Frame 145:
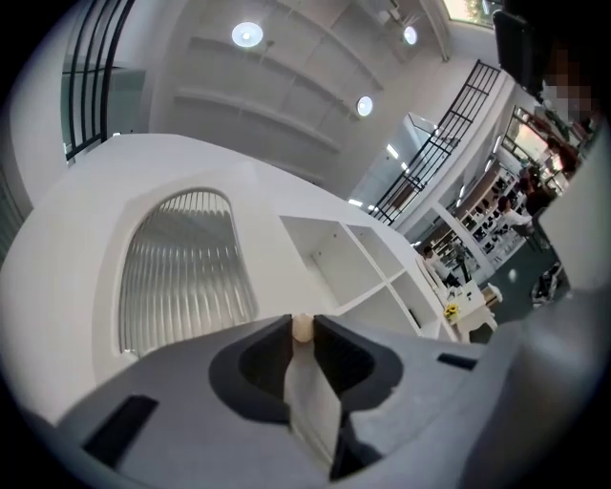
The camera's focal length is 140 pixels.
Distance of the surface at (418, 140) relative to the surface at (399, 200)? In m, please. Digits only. 3.94
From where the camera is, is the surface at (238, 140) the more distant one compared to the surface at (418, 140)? No.
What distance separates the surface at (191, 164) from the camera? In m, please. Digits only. 0.80
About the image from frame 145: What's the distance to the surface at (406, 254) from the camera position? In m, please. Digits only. 1.69
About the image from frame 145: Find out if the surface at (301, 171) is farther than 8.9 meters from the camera No.
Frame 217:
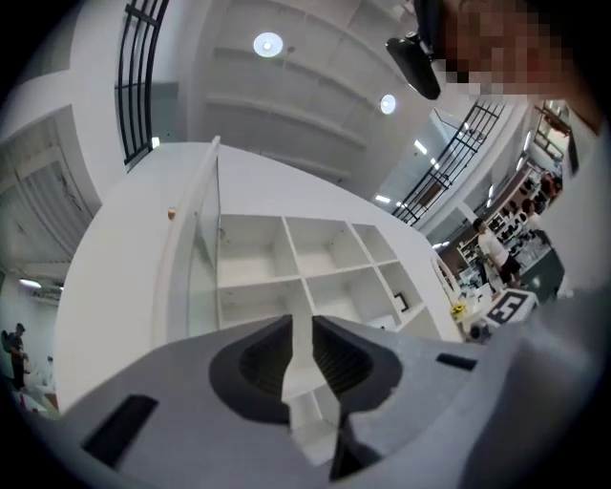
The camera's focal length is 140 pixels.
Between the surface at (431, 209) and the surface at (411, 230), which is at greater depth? surface at (431, 209)
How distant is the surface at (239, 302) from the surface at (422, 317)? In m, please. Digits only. 0.99
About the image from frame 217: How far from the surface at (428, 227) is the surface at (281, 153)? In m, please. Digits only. 5.18
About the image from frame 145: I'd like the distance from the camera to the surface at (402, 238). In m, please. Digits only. 2.27
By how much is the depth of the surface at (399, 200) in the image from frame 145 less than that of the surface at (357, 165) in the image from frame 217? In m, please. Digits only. 1.38
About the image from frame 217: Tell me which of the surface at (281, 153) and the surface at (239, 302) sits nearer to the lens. surface at (239, 302)
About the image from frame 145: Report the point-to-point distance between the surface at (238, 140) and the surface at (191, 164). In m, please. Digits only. 3.67
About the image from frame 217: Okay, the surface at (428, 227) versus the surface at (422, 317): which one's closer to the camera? surface at (422, 317)
